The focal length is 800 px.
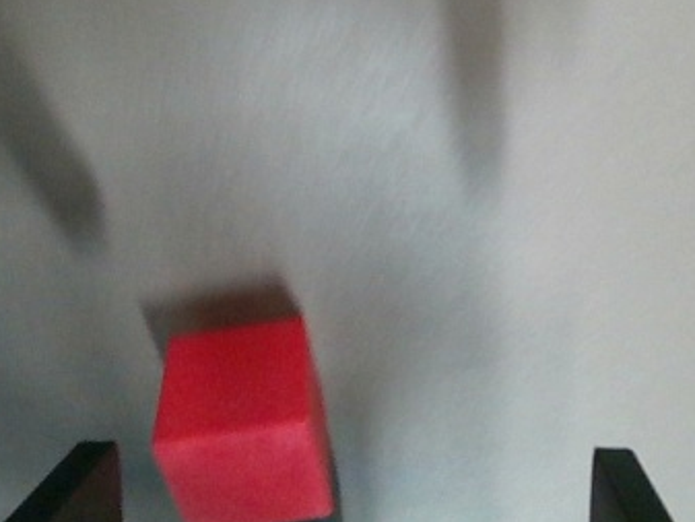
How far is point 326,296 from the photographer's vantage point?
0.661 ft

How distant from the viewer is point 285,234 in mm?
189

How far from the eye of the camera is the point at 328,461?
200 mm

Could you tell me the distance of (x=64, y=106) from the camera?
16.6 cm

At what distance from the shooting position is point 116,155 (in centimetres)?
17.3

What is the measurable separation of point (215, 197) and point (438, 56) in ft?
0.193

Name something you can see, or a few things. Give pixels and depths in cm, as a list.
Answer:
- small bright red cube (236, 415): 17.1 cm

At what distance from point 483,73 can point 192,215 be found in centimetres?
7.2

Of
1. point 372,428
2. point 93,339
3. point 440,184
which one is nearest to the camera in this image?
point 440,184

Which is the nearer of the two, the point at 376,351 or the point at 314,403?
the point at 314,403

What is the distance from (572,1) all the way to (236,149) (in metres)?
0.078

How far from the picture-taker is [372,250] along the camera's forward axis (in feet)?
0.636

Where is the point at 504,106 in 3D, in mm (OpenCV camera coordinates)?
(35, -34, 172)

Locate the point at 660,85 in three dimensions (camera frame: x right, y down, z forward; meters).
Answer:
(0.070, -0.039, 0.171)

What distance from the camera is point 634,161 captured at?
18.3cm

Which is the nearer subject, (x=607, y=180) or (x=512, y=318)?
(x=607, y=180)

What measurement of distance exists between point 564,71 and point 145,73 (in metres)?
0.088

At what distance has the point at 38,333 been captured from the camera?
7.96 inches
